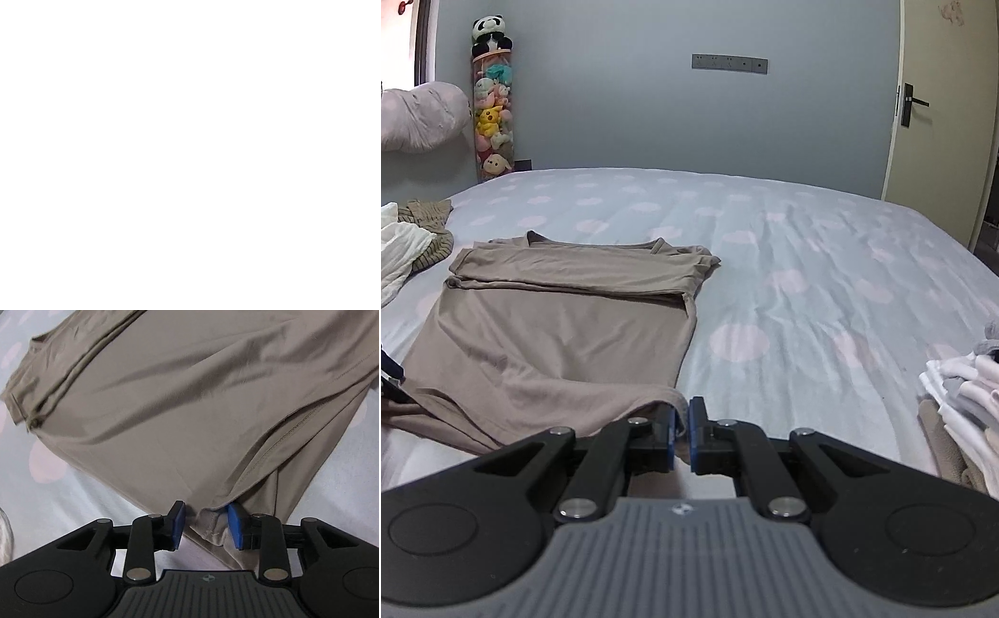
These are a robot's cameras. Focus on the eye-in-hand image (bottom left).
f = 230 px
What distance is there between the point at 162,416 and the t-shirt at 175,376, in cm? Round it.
Roughly 4 cm

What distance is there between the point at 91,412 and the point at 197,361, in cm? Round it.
Roughly 11 cm

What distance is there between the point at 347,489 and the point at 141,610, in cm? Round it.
Roughly 16 cm

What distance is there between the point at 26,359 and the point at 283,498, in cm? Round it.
Roughly 42 cm

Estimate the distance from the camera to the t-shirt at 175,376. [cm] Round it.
Roughly 20 cm

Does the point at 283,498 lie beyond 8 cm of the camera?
Yes

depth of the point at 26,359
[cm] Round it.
Roughly 30 cm

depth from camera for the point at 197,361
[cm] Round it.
Roughly 20 cm

